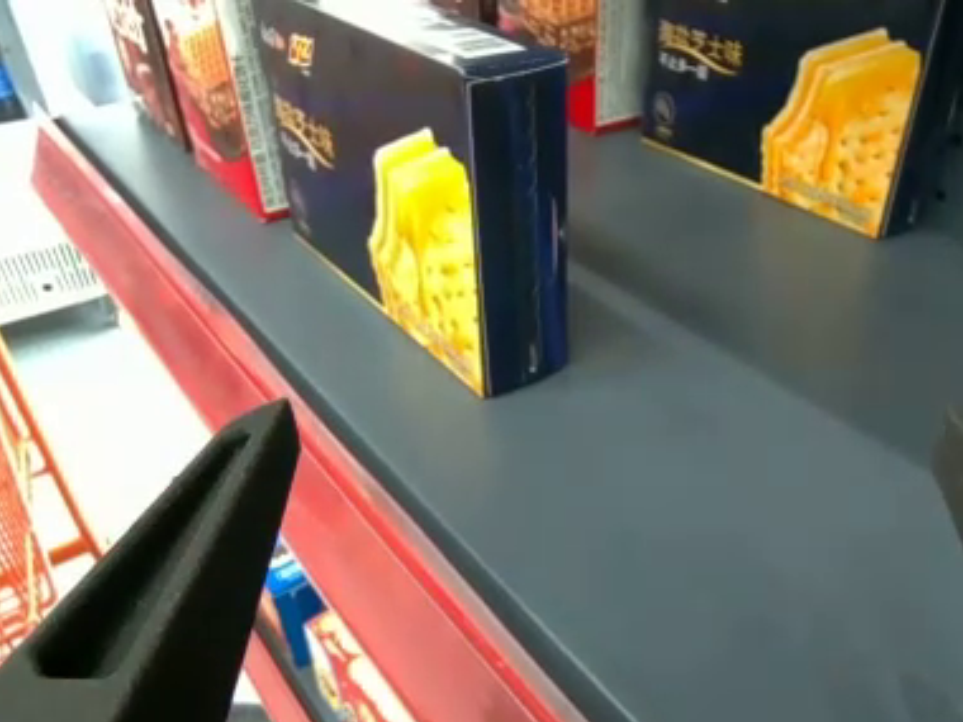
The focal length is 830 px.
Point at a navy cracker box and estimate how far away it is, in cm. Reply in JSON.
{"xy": [799, 89], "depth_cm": 39.7}
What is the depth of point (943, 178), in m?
0.404
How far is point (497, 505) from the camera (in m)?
0.256
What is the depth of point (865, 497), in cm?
26.0
